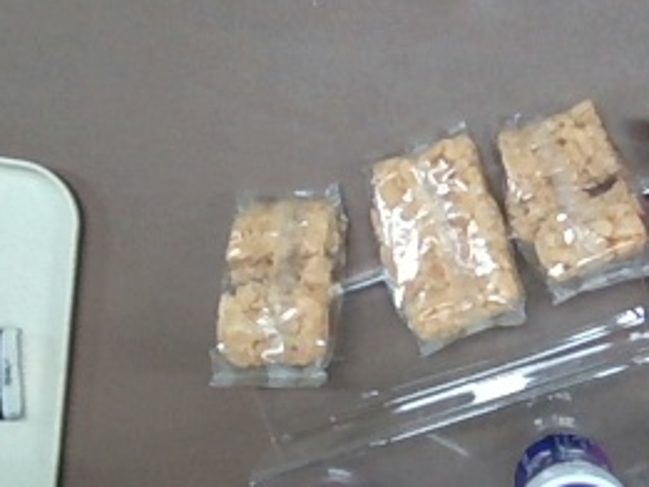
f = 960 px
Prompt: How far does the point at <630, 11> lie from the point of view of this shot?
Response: 0.55 m.

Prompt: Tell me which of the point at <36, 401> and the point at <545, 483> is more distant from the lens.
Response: The point at <36, 401>.

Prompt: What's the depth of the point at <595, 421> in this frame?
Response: 0.56 m.

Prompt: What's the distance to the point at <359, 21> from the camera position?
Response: 0.58 m.

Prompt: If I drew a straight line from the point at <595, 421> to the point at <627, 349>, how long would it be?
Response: 0.05 m.

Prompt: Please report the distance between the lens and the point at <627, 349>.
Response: 0.55 m.

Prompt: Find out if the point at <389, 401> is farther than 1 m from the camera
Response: No.

